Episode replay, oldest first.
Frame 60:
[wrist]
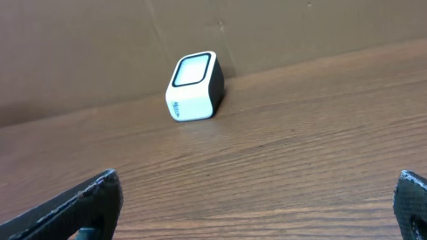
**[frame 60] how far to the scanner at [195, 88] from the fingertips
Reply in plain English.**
The scanner at [195, 88] lies roughly 42.9 centimetres from the fingertips.

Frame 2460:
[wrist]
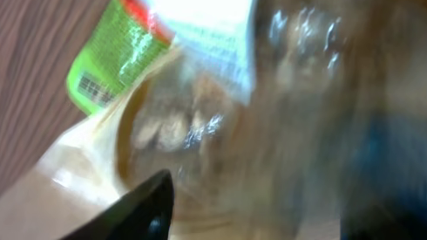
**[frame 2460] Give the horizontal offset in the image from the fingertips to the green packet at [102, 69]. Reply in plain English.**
For the fingers to line up with the green packet at [102, 69], the hand should shift 8.1 centimetres left.

